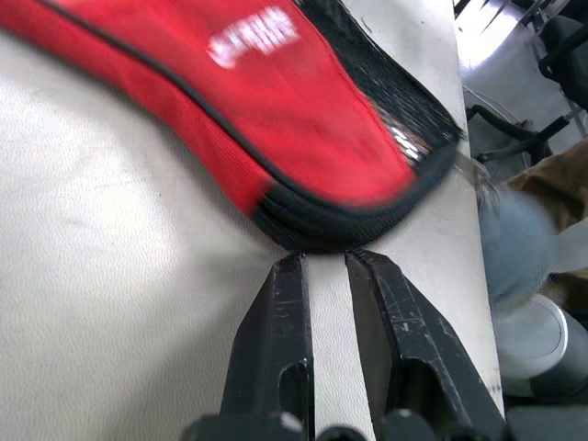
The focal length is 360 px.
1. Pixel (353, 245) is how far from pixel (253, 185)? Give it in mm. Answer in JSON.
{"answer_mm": 38}
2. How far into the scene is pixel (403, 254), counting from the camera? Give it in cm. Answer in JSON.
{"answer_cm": 13.5}
